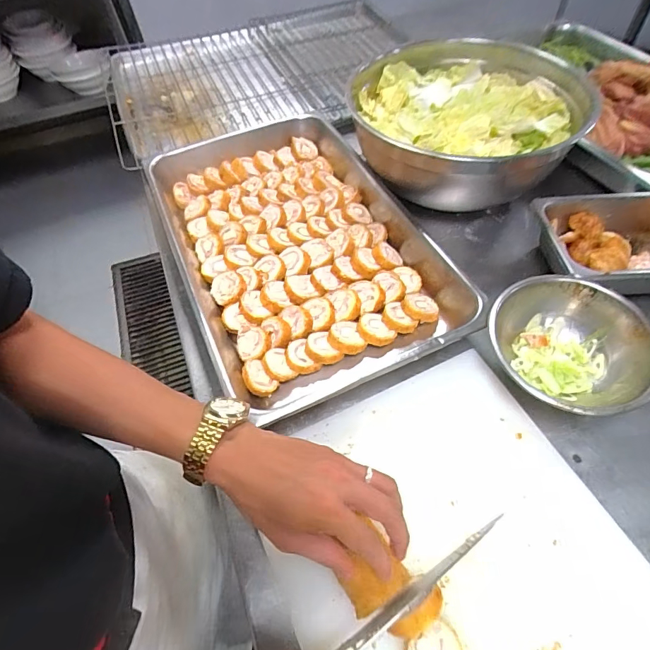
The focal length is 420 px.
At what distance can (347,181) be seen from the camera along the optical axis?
0.74m

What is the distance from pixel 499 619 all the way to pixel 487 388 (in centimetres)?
22.4

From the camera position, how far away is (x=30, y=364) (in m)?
0.32

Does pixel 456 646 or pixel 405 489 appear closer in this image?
pixel 456 646

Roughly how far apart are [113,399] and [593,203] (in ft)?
2.19

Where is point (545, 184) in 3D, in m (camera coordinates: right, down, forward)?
(0.355, -0.226, 0.675)

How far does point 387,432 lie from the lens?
46.5cm

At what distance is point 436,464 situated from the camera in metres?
0.44

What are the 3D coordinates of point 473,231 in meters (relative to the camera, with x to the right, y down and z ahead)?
(0.238, -0.150, 0.673)

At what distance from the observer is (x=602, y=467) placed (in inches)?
17.69

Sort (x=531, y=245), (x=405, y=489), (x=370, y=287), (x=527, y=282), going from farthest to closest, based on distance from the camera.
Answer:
1. (x=531, y=245)
2. (x=370, y=287)
3. (x=527, y=282)
4. (x=405, y=489)

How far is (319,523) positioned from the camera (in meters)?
0.30

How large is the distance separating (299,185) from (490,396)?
0.45 meters

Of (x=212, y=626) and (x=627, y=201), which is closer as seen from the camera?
(x=212, y=626)

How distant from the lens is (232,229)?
64.8 cm

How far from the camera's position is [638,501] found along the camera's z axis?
1.404 ft

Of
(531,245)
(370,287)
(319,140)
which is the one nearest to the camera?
(370,287)

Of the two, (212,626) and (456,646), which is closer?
(456,646)

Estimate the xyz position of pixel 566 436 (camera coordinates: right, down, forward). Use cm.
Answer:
(27.1, 12.5, 47.1)

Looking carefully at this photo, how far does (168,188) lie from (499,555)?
738mm

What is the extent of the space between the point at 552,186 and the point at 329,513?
62.6 centimetres

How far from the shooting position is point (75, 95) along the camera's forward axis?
1.84m

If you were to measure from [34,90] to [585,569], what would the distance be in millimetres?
2541
